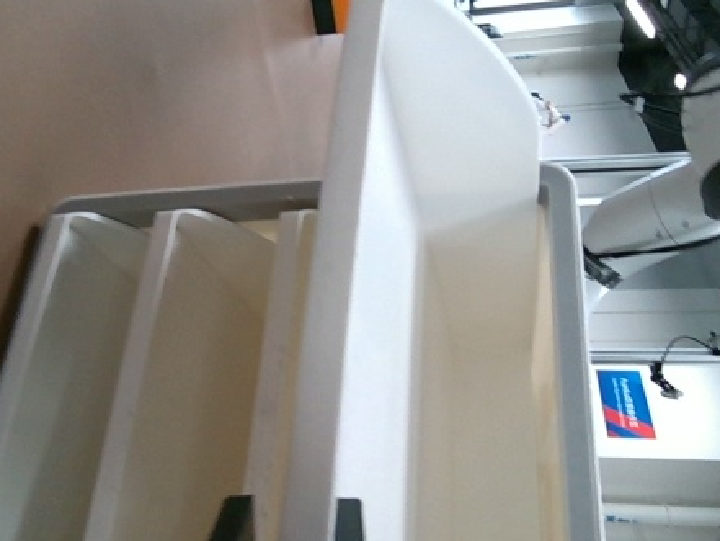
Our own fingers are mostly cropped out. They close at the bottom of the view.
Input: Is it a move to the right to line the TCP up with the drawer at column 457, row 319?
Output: Yep
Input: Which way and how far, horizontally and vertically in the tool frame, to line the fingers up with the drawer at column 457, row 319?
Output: Right: 3.2 inches; up: 1.2 inches
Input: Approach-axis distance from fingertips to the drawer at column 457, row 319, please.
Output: Approx. 7.9 inches
